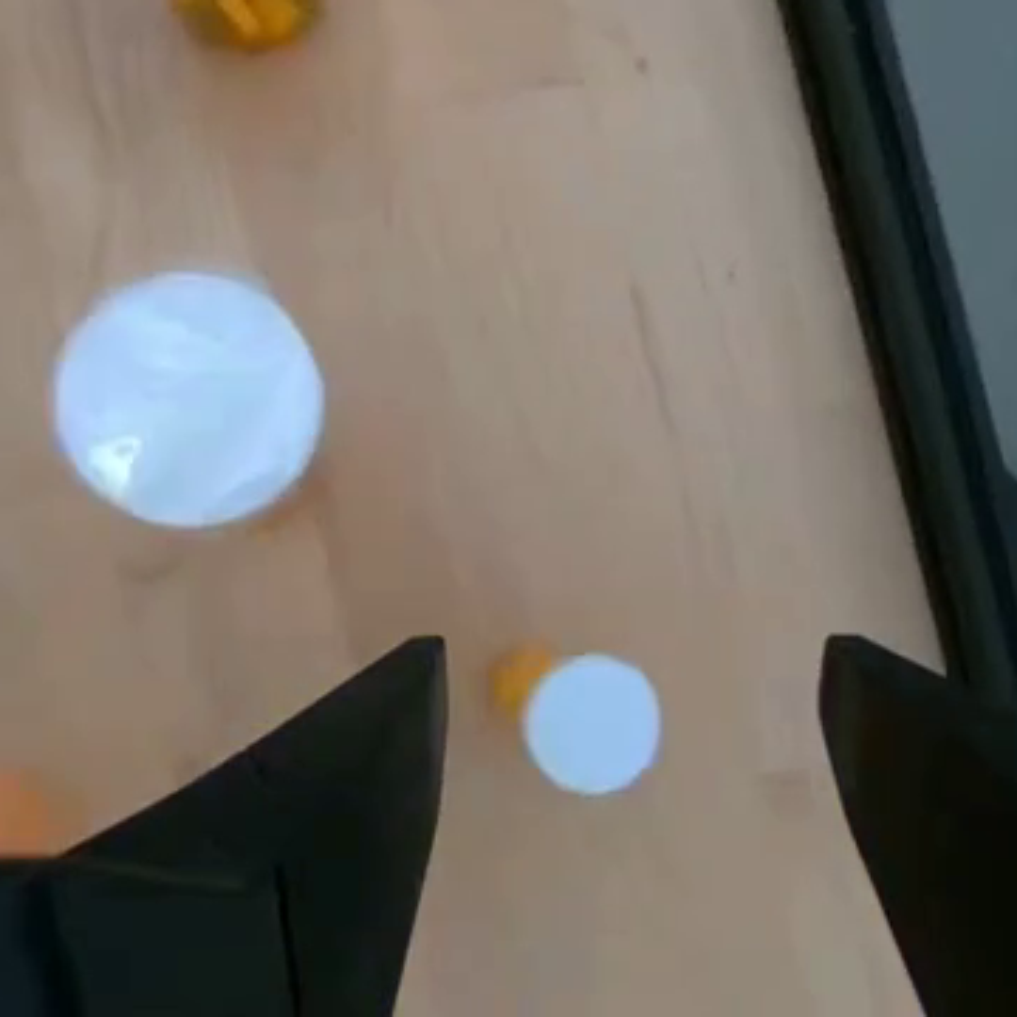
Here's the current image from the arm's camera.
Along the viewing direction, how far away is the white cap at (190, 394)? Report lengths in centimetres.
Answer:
Its depth is about 15.7 centimetres.
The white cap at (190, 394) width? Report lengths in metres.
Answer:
My estimate is 0.044 metres.
